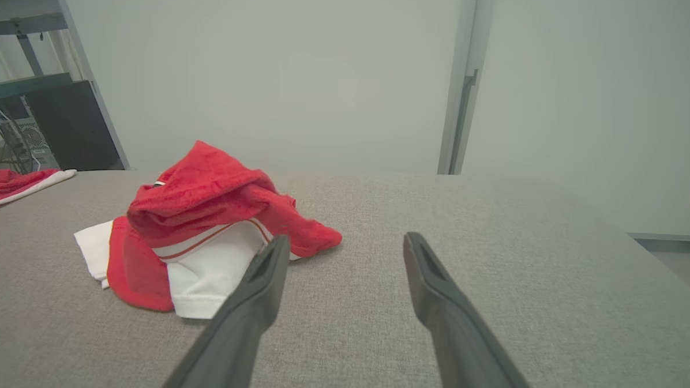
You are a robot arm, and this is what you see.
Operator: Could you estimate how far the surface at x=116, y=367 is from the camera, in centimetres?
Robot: The z-distance from the camera to the surface at x=116, y=367 is 18.5 cm.
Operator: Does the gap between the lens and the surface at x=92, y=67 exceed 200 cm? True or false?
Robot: false
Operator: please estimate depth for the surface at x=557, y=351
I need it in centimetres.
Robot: The photo places the surface at x=557, y=351 at a depth of 19.4 cm.
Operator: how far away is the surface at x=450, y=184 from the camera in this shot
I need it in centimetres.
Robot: The depth of the surface at x=450, y=184 is 44.7 cm.
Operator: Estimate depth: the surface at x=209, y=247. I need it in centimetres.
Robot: The scene depth at the surface at x=209, y=247 is 22.7 cm.
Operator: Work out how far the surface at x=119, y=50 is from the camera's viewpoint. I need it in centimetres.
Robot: From the lens, the surface at x=119, y=50 is about 74.9 cm away.
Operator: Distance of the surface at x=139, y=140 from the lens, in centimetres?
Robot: The depth of the surface at x=139, y=140 is 86.7 cm.
